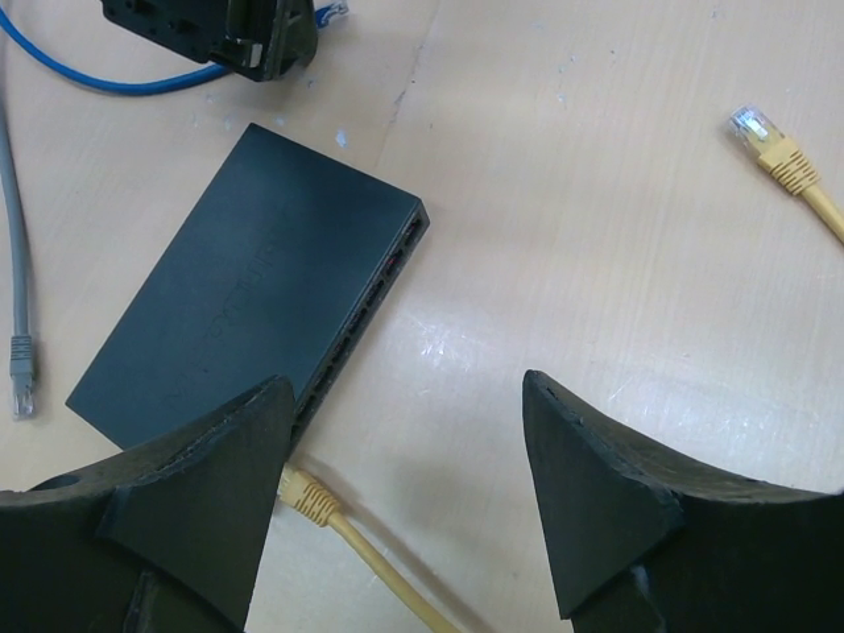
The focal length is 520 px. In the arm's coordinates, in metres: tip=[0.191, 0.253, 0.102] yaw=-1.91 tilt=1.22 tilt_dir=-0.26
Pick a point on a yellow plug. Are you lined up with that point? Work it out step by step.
Yellow plug: pixel (778, 154)
Spot straight below the gripper: (455, 423)
Gap right in the image ≈ 0.141 m
Gap up in the image ≈ 0.103 m
Image right, in the arm's axes = (cos(yaw), sin(yaw)) = (cos(-1.91), sin(-1.91)) = (-0.333, -0.943)
Image up, in the arm's axes = (-sin(yaw), cos(yaw)) = (0.943, -0.333)
Move = gap right × image right + gap up × image up = 0.141 × (-0.333, -0.943) + 0.103 × (0.943, -0.333) = (0.050, -0.167) m
Goal = tip + move = (0.191, 0.253) + (0.050, -0.167) = (0.241, 0.086) m
Length of the move = √(0.050² + (-0.167)²) = 0.174 m
Lined up (within 0.02 m)? 0.174 ≥ 0.02, so no
